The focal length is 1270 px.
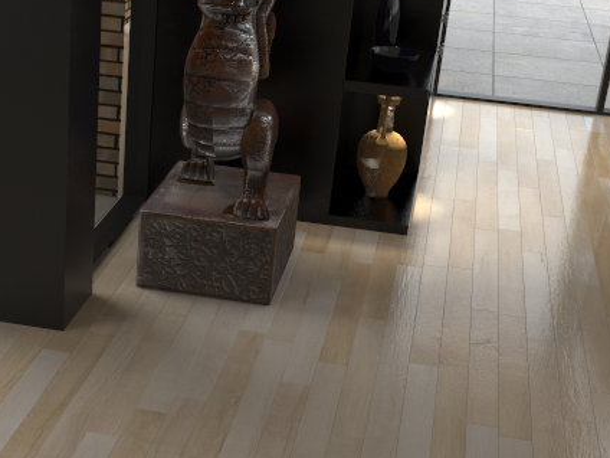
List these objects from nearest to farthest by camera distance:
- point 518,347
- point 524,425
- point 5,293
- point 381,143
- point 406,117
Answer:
point 524,425
point 5,293
point 518,347
point 381,143
point 406,117

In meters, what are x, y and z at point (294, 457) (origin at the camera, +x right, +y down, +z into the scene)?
(-0.03, 0.67, 3.68)

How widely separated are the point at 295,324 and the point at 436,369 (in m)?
0.55

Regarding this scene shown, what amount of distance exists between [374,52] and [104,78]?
134 cm

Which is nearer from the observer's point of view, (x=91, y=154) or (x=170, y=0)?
(x=91, y=154)

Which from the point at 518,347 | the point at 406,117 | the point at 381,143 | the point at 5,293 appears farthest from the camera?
the point at 406,117

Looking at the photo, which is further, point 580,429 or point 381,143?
point 381,143

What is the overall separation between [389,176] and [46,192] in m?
2.06

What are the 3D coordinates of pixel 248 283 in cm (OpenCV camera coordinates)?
(-21, 20, 468)

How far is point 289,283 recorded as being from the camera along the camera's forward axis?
494cm

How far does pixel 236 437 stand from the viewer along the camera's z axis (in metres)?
3.76

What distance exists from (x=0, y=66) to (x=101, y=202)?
3.70ft

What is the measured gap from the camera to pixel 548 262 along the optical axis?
214 inches

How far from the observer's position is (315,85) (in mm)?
5417

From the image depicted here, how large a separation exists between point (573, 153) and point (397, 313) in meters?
2.63

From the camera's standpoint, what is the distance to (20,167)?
163 inches

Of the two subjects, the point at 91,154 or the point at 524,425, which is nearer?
the point at 524,425

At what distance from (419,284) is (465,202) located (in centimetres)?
112

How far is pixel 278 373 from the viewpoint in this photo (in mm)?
4187

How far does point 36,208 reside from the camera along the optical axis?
419cm

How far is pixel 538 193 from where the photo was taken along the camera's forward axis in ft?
20.7

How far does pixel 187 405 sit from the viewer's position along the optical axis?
12.8 feet

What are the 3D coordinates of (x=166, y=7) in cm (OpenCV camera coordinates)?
(-58, -92, 539)
